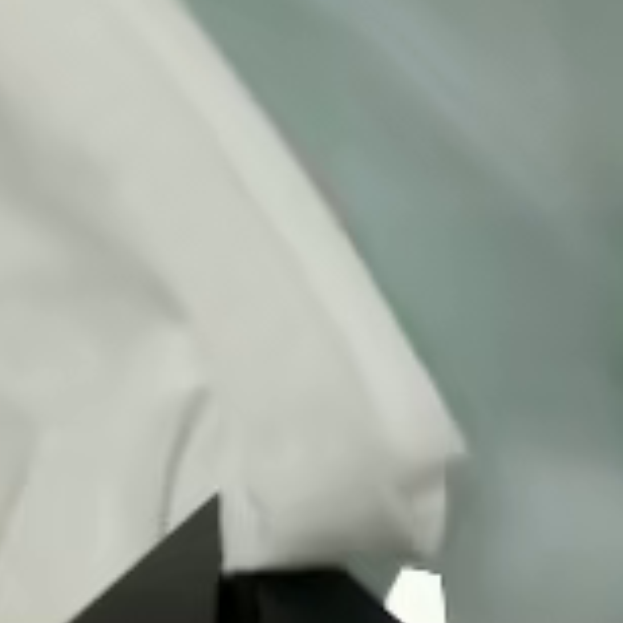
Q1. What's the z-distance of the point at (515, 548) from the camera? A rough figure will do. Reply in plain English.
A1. The depth is 18 centimetres.

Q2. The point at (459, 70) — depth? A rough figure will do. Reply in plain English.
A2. Somewhere near 15 centimetres.

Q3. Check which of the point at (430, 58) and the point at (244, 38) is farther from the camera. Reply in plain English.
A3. The point at (244, 38) is further.

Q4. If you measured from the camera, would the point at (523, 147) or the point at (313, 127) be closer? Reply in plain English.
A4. Pretty sure it's the point at (523, 147).

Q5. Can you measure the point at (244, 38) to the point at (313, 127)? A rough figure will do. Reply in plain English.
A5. About 2 centimetres, straight-line.

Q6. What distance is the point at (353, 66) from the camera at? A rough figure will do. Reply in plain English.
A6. Maybe 16 centimetres.

